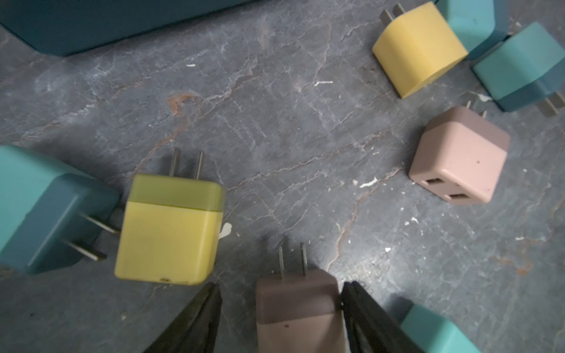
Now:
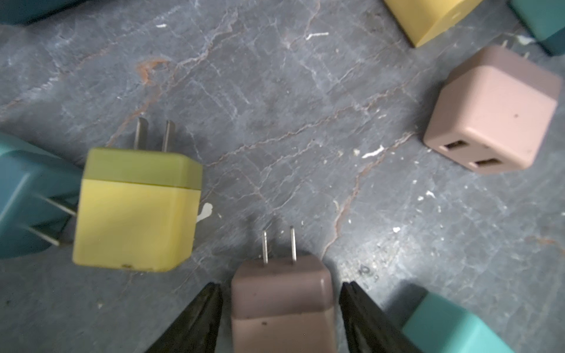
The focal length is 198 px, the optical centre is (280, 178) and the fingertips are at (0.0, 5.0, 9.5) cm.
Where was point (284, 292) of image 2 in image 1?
[300, 300]
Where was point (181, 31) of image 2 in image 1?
[208, 71]
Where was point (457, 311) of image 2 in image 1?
[437, 319]
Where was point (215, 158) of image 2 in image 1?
[235, 183]
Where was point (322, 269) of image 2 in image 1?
[329, 280]
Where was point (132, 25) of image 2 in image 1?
[165, 62]
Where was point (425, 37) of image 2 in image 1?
[410, 92]
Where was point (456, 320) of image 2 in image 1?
[437, 327]
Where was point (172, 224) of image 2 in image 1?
[204, 243]
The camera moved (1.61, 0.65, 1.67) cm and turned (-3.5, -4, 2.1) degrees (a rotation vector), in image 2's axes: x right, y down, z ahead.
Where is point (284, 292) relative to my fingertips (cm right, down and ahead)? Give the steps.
Match in image 1: (300, 300)
Lens distortion: small
With the camera's turn undone = (300, 300) rotated by (3.5, 4, -2.1) degrees = (317, 284)
Disparity in x = 317 − 284 = 33 px
Pixels from centre = 317 − 280 = 37 px
Depth = (focal length × move right − pixels from centre × move ahead) ÷ disparity = (198 × 1.61 − 37 × 1.67) ÷ 33 = (318.78 − 61.79) ÷ 33 = 256.99 ÷ 33 = 7.8 cm
Right of the camera ≈ 0.1 cm
Down from the camera ≈ 4.2 cm
From the fingertips = (right, down, depth) − fingertips = (0.1, 4.2, 7.8) − (0.0, 5.0, 9.5) = (0.1, -0.8, -1.7) cm
Between the fingers? maybe
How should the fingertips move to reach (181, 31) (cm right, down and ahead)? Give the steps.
Match in image 1: (208, 71)
Lens distortion: small
With the camera's turn undone = (208, 71) rotated by (3.5, 4, -2.1) degrees = (217, 60)
Disparity in x = 217 − 181 = 36 px
Pixels from centre = 217 − 280 = -63 px
Depth = (focal length × move right − pixels from centre × move ahead) ÷ disparity = (198 × 1.61 − (-63) × 1.67) ÷ 36 = (318.78 − (-105.21)) ÷ 36 = 423.99 ÷ 36 = 11.8 cm
Right of the camera ≈ -5.9 cm
Down from the camera ≈ -8.3 cm
From the fingertips = (right, down, depth) − fingertips = (-5.9, -8.3, 11.8) − (0.0, 5.0, 9.5) = (-5.9, -13.3, 2.3) cm
Between the fingers? no
